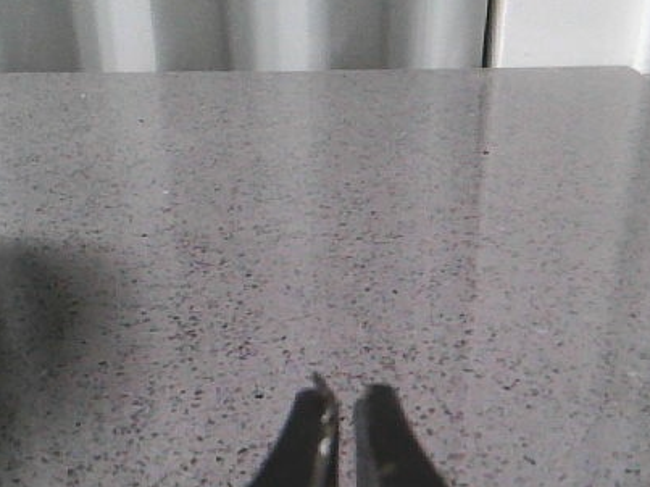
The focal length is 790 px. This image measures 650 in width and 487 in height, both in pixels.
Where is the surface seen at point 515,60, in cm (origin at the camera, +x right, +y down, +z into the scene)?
(15.4, -14.9, 63.7)

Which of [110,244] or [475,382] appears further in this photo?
[110,244]

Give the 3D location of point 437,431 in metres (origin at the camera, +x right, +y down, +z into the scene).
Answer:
(0.035, 0.059, 0.249)

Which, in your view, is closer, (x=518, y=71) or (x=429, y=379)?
(x=429, y=379)

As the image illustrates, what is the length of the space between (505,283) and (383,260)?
54mm

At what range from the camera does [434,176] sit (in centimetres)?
43.8

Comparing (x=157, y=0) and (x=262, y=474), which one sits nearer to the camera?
(x=262, y=474)

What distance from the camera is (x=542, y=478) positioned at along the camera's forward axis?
9.07 inches

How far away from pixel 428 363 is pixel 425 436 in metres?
0.038

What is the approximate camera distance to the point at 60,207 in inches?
15.81

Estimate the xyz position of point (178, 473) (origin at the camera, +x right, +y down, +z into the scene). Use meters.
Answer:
(-0.043, 0.067, 0.233)

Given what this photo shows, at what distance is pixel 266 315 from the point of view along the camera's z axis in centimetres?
30.9

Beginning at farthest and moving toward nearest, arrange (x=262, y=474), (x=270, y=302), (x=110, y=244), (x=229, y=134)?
(x=229, y=134) > (x=110, y=244) > (x=270, y=302) > (x=262, y=474)

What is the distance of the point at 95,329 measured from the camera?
30.2 centimetres

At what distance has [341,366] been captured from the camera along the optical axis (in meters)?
0.279

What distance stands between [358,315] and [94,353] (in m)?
0.099

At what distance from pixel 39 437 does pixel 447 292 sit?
16.4 centimetres

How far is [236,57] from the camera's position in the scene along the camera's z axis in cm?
65.9

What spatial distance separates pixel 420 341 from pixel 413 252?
7.2cm

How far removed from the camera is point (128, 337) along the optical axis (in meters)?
0.296

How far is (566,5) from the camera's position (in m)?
0.616

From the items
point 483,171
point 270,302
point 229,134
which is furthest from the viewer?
point 229,134

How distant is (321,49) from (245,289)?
1.153ft
